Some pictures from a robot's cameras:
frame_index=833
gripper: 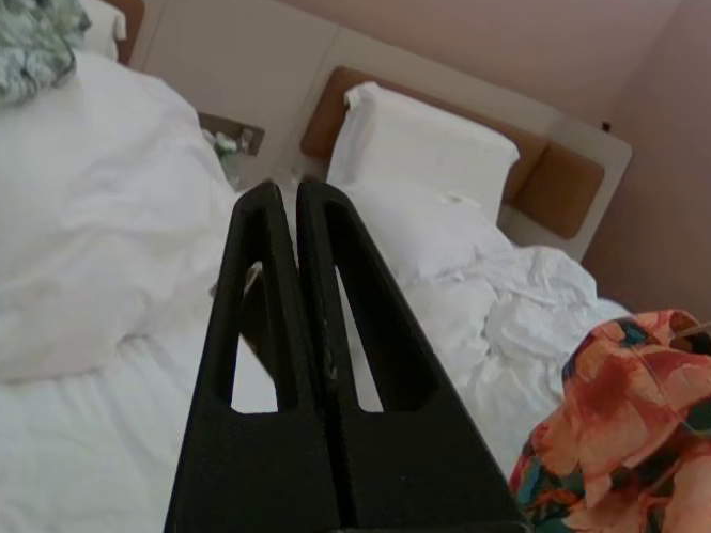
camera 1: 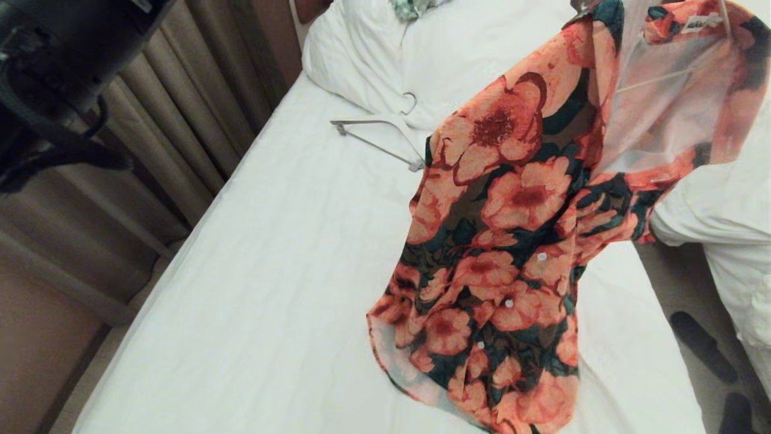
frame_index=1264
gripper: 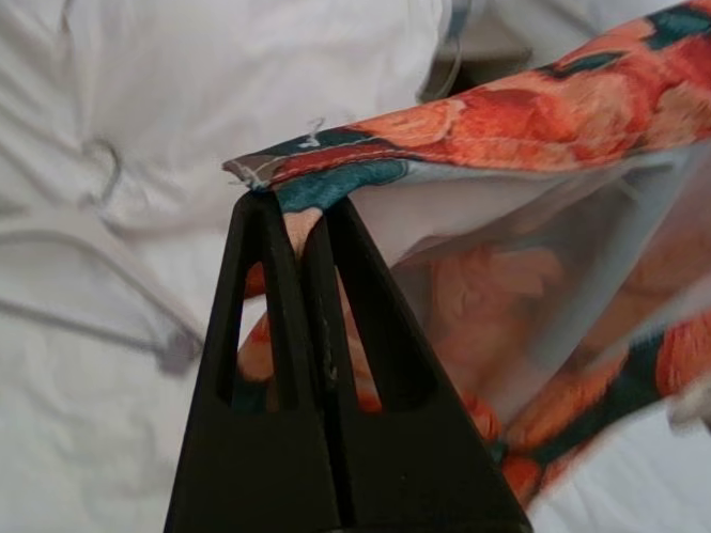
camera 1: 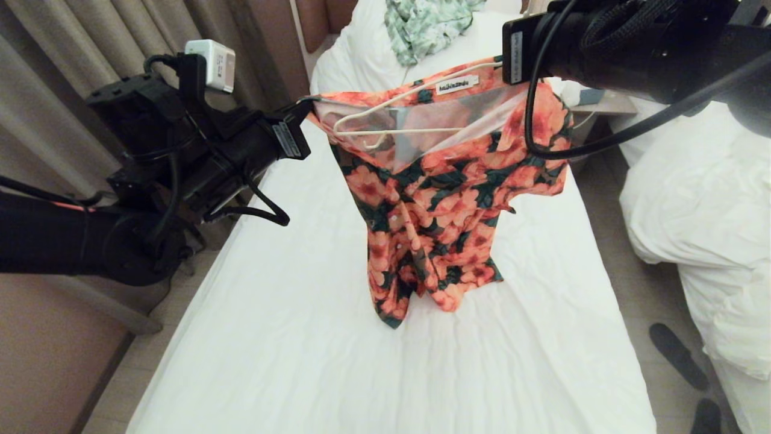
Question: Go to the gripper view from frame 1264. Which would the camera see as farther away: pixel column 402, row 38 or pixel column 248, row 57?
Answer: Pixel column 402, row 38

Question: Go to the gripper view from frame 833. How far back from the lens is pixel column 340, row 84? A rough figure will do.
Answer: 7 feet

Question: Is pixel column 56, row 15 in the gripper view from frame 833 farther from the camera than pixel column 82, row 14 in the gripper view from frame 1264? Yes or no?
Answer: Yes

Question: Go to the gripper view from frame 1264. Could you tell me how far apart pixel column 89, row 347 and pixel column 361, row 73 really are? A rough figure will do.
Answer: 2 feet

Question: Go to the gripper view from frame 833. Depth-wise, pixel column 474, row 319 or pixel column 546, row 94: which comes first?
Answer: Pixel column 474, row 319

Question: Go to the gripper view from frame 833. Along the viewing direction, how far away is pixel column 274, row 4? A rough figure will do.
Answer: 6 feet

